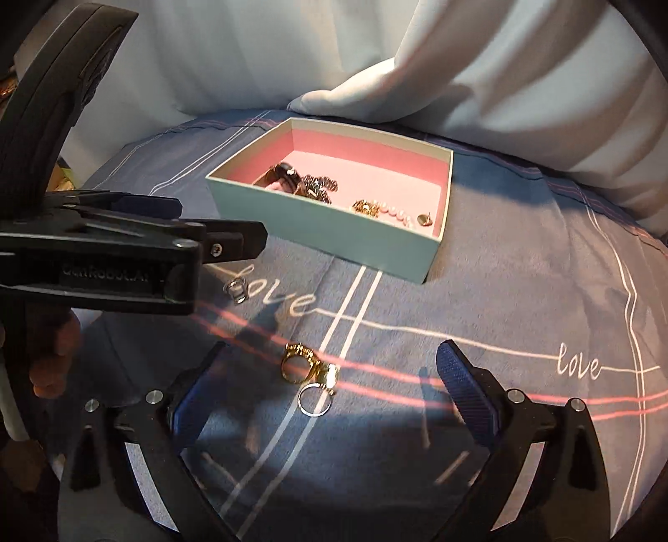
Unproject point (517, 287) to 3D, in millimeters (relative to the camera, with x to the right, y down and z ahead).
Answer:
(152, 14, 173)

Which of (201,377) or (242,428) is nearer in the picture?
(201,377)

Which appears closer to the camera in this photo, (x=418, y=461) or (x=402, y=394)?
(x=418, y=461)

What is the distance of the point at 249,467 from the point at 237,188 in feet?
0.644

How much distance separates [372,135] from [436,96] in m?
0.117

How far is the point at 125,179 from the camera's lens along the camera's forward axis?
339 millimetres

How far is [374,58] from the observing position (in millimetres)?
319

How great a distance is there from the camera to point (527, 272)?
18.1cm

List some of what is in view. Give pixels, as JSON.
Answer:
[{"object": "gold ring", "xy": [297, 367]}]

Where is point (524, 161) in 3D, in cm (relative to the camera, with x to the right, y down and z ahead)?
(30.8, -17.5, 30.3)

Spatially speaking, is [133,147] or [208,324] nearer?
[208,324]

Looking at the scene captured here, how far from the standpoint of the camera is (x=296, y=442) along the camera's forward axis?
115 millimetres

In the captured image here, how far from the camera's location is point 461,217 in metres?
0.232

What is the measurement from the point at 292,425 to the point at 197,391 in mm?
72

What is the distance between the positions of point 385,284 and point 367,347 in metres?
0.053

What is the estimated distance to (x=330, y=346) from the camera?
0.156 m

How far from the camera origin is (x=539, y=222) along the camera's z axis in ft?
0.721

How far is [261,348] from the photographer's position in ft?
0.504
